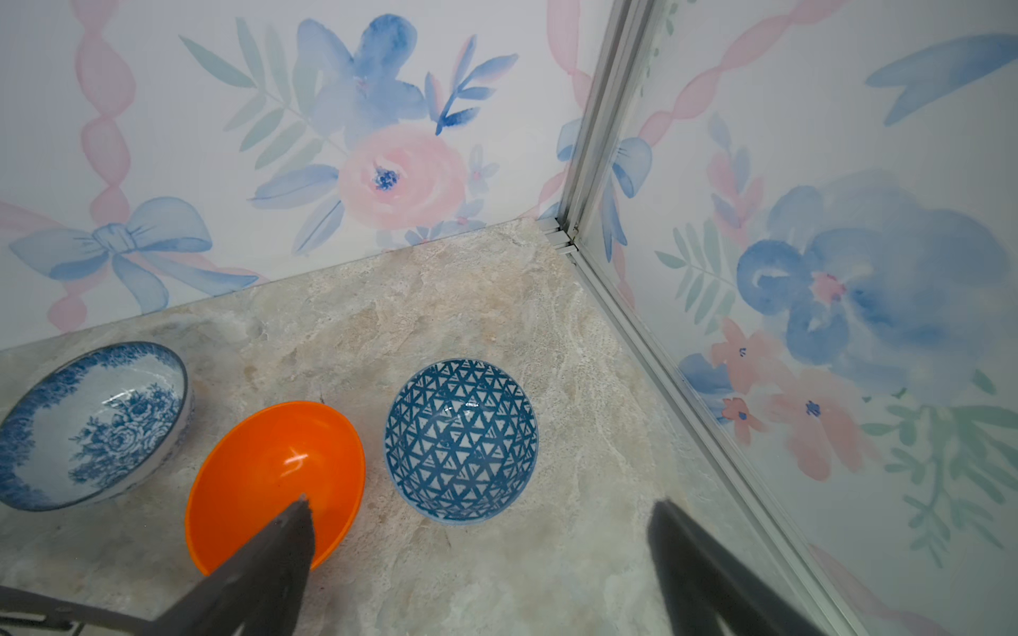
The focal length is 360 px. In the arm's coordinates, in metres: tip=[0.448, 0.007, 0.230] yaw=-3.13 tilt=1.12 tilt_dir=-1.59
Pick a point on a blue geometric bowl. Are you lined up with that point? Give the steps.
Blue geometric bowl: pixel (462, 440)
Going straight down, the gripper lands at: (462, 579)
Offset right in the picture ≈ -0.003 m
Offset up in the picture ≈ 0.094 m
Picture right, in the arm's axes = (cos(yaw), sin(yaw)) = (cos(-3.13), sin(-3.13)) = (-1.000, -0.012)
Picture up, in the arm's axes = (-sin(yaw), cos(yaw)) = (0.012, -1.000)
Move = offset right × picture right + offset up × picture up = -0.003 × (-1.000, -0.012) + 0.094 × (0.012, -1.000) = (0.004, -0.094) m
New position = tip + move = (0.448, 0.007) + (0.004, -0.094) = (0.452, -0.087) m
Length of the move = √(0.004² + (-0.094)²) = 0.094 m
Lined up (within 0.02 m)? 0.094 ≥ 0.02, so no
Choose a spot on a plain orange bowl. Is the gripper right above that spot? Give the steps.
Plain orange bowl: pixel (276, 478)
Going straight down, the gripper lands at: (462, 579)
Offset right in the picture ≈ -0.142 m
Offset up in the picture ≈ 0.059 m
Picture right, in the arm's axes = (cos(yaw), sin(yaw)) = (cos(-3.13), sin(-3.13)) = (-1.000, -0.012)
Picture up, in the arm's axes = (-sin(yaw), cos(yaw)) = (0.012, -1.000)
Move = offset right × picture right + offset up × picture up = -0.142 × (-1.000, -0.012) + 0.059 × (0.012, -1.000) = (0.143, -0.057) m
New position = tip + move = (0.448, 0.007) + (0.143, -0.057) = (0.591, -0.050) m
Length of the move = √(0.143² + (-0.057)²) = 0.154 m
Lined up (within 0.02 m)? 0.154 ≥ 0.02, so no
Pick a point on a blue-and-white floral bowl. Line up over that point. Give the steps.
Blue-and-white floral bowl: pixel (93, 424)
Going straight down, the gripper lands at: (462, 579)
Offset right in the picture ≈ -0.309 m
Offset up in the picture ≈ 0.101 m
Picture right, in the arm's axes = (cos(yaw), sin(yaw)) = (cos(-3.13), sin(-3.13)) = (-1.000, -0.012)
Picture up, in the arm's axes = (-sin(yaw), cos(yaw)) = (0.012, -1.000)
Move = offset right × picture right + offset up × picture up = -0.309 × (-1.000, -0.012) + 0.101 × (0.012, -1.000) = (0.310, -0.097) m
New position = tip + move = (0.448, 0.007) + (0.310, -0.097) = (0.758, -0.090) m
Length of the move = √(0.310² + (-0.097)²) = 0.325 m
Lined up already (within 0.02 m)? 0.325 ≥ 0.02, so no
